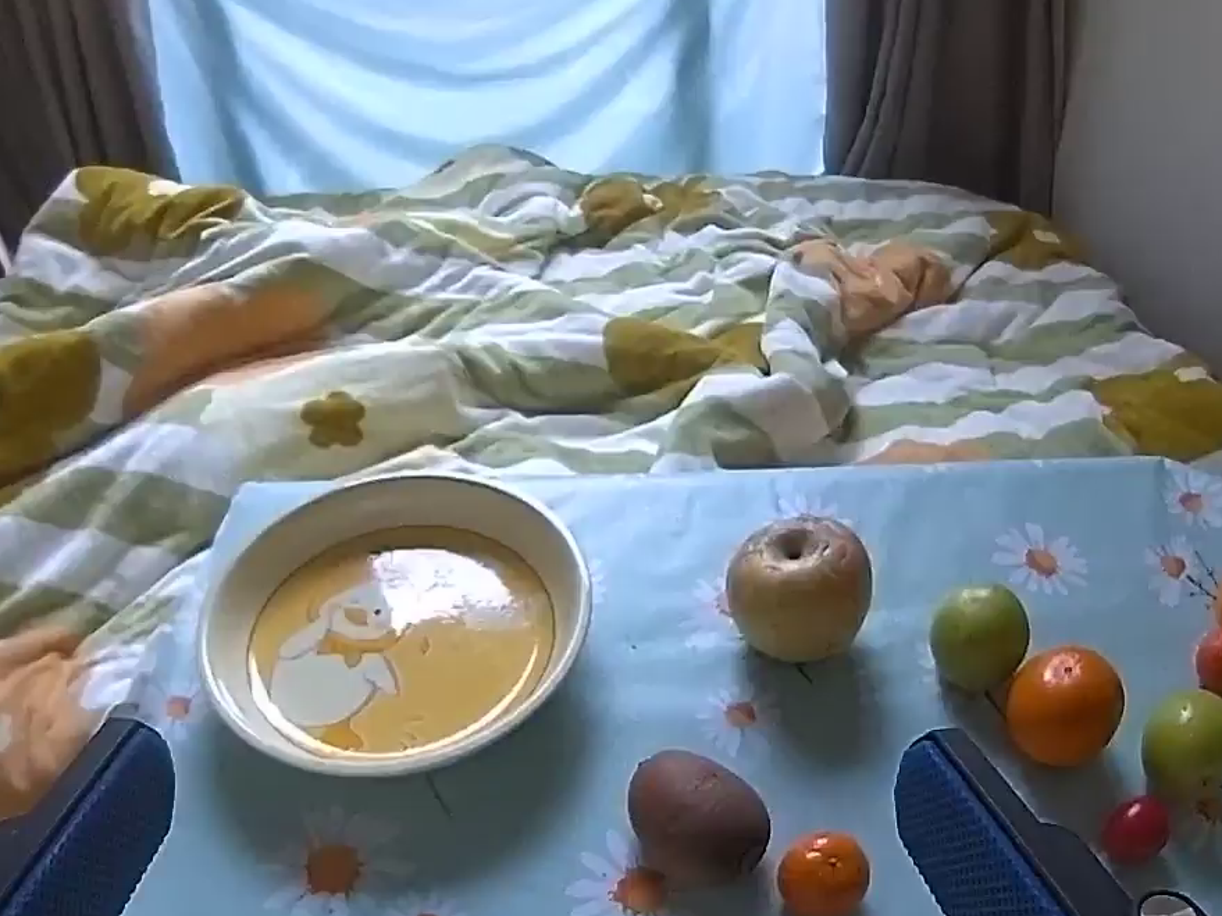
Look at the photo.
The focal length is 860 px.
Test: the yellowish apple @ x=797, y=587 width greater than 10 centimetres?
no
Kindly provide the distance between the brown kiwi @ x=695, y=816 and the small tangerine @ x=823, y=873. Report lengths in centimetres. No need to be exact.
They're about 6 centimetres apart.
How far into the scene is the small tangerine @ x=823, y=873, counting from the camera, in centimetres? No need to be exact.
I'd say 31 centimetres.
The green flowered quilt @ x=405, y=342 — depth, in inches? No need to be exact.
Approximately 42 inches.
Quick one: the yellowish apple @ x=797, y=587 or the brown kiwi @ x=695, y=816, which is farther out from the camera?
The yellowish apple is the more distant one.
